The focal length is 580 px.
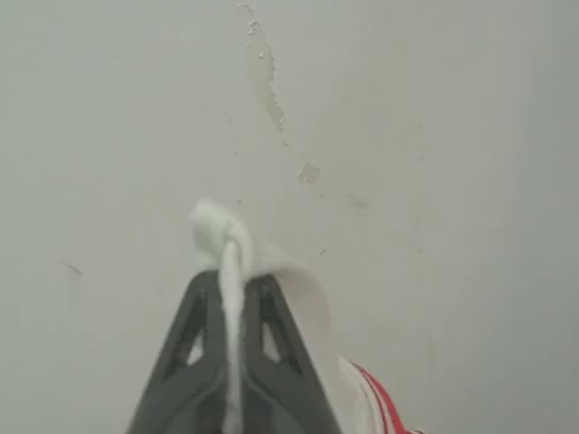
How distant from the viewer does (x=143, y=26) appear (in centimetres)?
36.5

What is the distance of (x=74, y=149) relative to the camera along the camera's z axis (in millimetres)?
359

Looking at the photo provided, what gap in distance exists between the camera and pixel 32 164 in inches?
13.82

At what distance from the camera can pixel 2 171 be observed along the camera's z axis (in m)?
0.346

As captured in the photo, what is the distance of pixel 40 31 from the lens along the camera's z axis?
0.343 m

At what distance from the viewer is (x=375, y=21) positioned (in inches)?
17.02

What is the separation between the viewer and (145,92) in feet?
1.218
